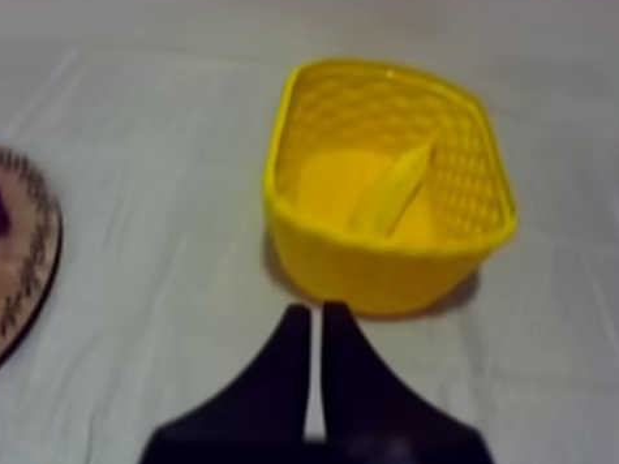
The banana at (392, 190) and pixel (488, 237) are 17.2 centimeters apart.
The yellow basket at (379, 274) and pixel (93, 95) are 39.7 centimeters apart.
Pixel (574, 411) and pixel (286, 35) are 50.3 centimeters apart.
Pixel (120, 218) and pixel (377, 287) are 23.1 centimeters apart.
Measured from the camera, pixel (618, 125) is 58.9 centimeters away.
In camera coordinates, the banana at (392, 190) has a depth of 47.8 centimeters.
